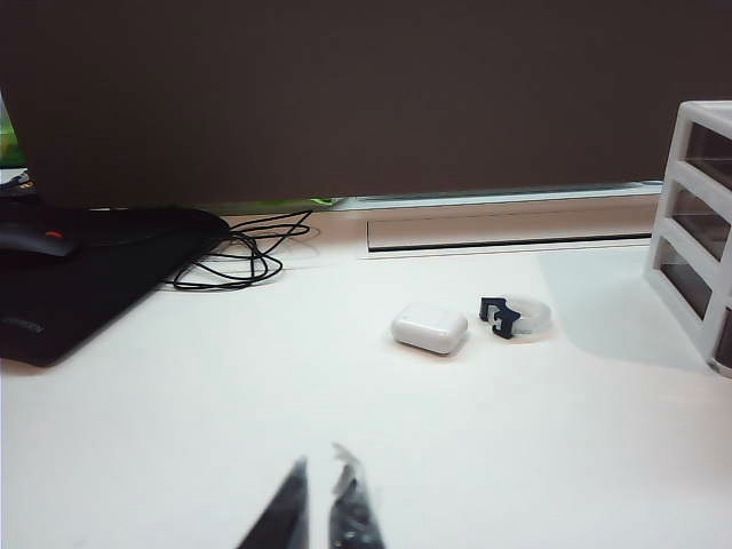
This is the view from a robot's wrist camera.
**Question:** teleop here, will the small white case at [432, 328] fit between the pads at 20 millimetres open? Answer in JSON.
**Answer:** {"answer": false}

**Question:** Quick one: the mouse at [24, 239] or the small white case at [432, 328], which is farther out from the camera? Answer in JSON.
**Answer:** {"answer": "mouse"}

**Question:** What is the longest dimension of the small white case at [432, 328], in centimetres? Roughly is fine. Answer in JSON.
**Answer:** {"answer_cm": 5}

